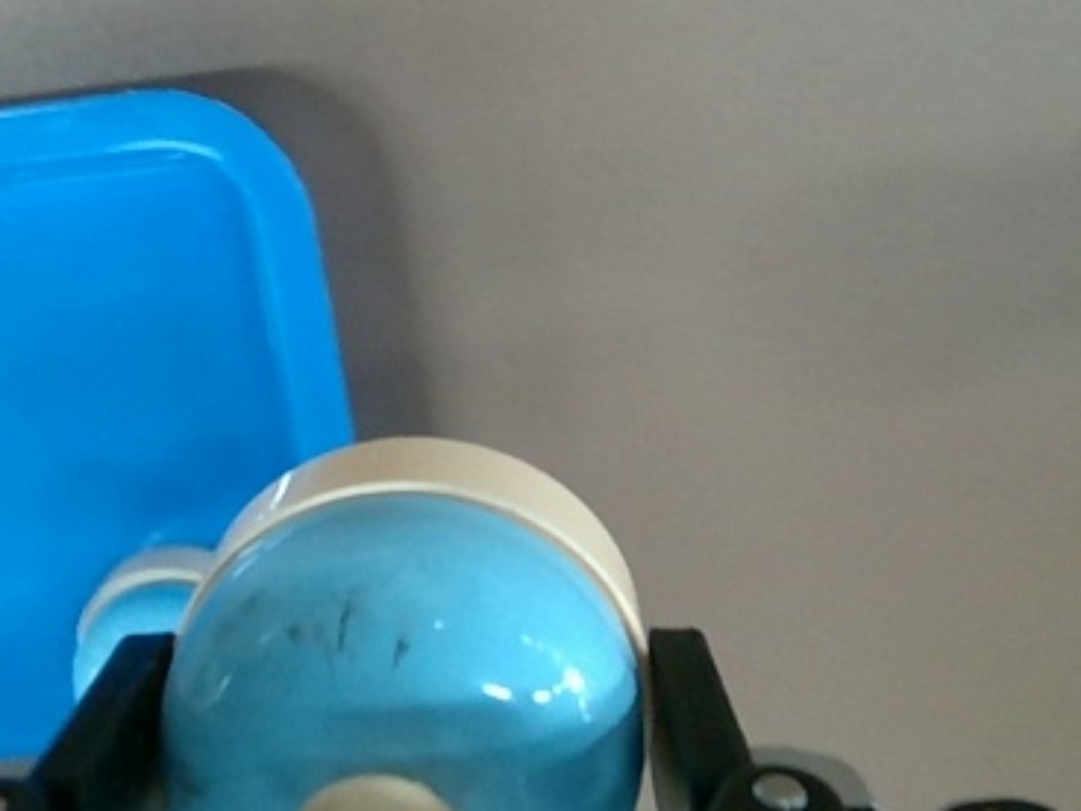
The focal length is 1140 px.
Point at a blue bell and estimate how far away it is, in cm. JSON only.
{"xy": [406, 730], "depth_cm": 11.9}
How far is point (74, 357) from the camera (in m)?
0.32
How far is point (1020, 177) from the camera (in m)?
0.29
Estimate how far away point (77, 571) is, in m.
0.35
